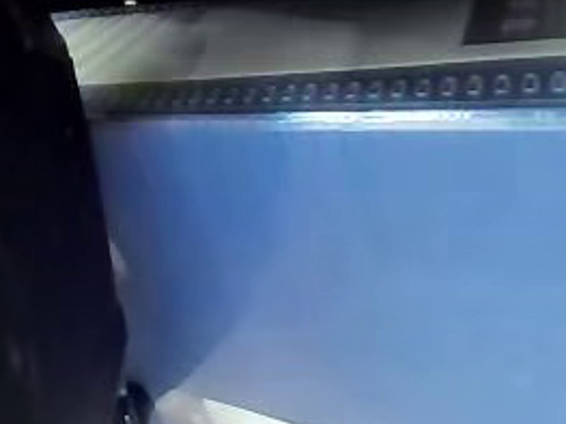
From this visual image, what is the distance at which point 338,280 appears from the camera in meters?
0.079

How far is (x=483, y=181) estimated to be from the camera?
6.7cm

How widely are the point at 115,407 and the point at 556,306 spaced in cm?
5.4

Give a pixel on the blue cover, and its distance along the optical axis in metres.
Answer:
(558, 289), 0.073 metres

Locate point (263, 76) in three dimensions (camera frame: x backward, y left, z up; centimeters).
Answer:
(-7.5, 0.2, 1.6)

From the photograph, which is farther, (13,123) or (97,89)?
(97,89)

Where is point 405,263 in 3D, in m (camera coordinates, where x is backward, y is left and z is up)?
(-0.076, -0.013, -0.006)

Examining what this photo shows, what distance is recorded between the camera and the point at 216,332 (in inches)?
3.57

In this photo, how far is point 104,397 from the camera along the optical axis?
0.079 m

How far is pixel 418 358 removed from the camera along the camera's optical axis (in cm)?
8.5

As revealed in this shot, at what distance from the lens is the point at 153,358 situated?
99mm

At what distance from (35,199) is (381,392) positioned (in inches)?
2.09

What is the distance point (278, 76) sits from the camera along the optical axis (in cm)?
7.4

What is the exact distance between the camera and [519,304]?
7.6cm

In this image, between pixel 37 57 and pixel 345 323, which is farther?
pixel 345 323

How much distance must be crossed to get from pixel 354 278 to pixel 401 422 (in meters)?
0.026

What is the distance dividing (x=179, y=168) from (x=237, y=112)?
0.034ft
